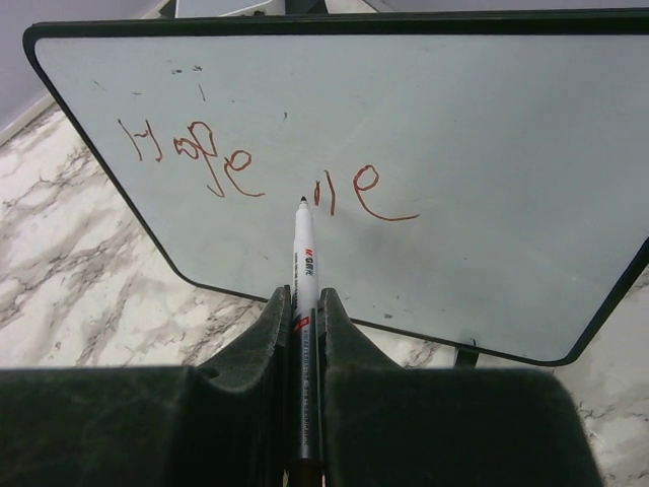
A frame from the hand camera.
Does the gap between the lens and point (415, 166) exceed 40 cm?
No
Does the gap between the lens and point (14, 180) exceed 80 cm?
No
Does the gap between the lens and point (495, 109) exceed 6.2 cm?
Yes
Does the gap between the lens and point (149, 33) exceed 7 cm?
Yes
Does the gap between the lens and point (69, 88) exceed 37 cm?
No
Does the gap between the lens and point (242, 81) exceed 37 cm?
No
